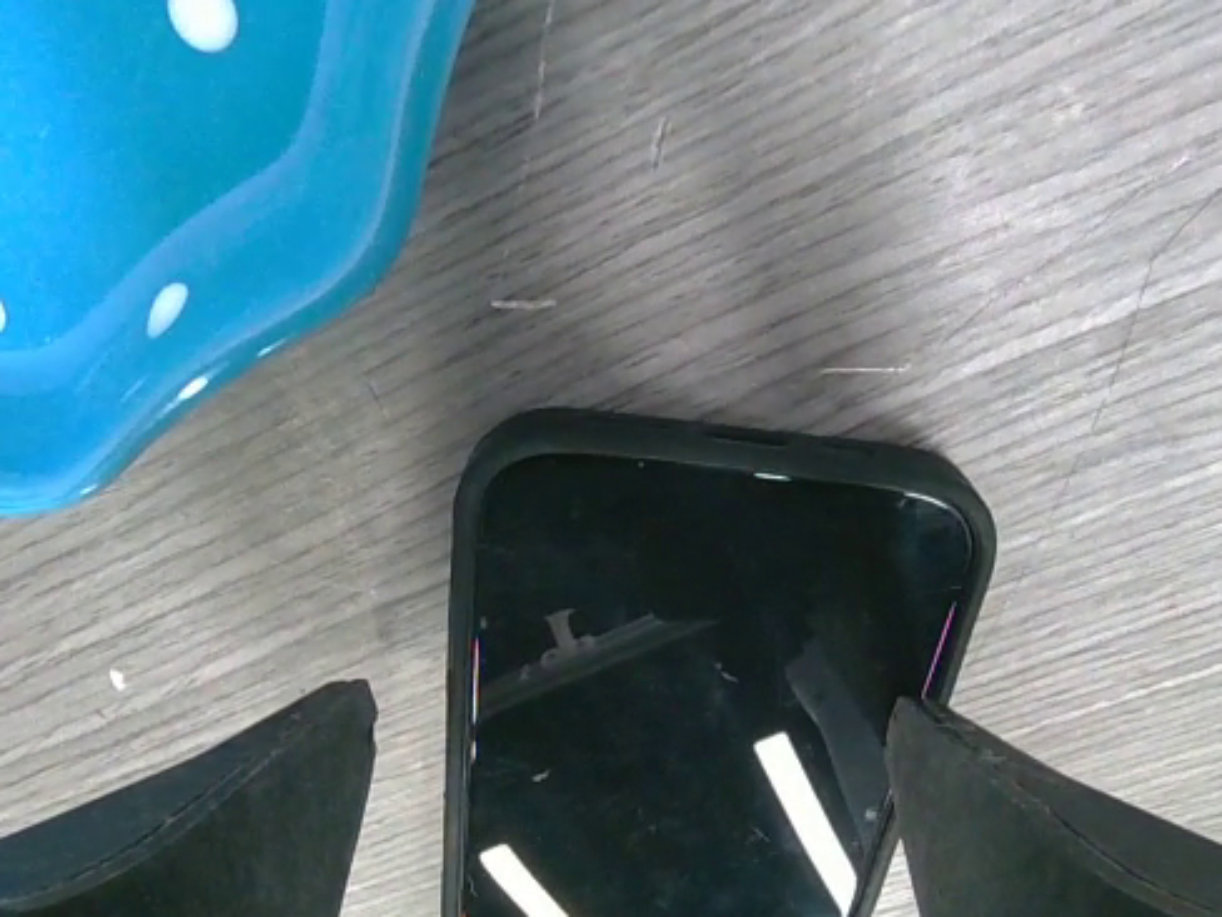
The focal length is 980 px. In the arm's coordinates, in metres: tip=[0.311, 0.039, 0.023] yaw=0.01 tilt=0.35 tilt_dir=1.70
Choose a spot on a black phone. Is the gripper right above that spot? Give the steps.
Black phone: pixel (699, 610)
Where the gripper would land: (627, 705)
Error right in the image ≈ 0.010 m
Error up in the image ≈ 0.017 m
Image right, in the arm's axes = (cos(yaw), sin(yaw)) = (cos(0.01), sin(0.01)) = (1.000, 0.010)
Image up, in the arm's axes = (-sin(yaw), cos(yaw)) = (-0.010, 1.000)
Move = error right · image right + error up · image up = 0.010 · (1.000, 0.010) + 0.017 · (-0.010, 1.000) = (0.010, 0.017) m
Goal = tip + move = (0.311, 0.039) + (0.010, 0.017) = (0.321, 0.056) m
Distance to move = √(0.010² + 0.017²) = 0.01972 m
Lined up (within 0.02 m)? 0.01972 < 0.02, so yes
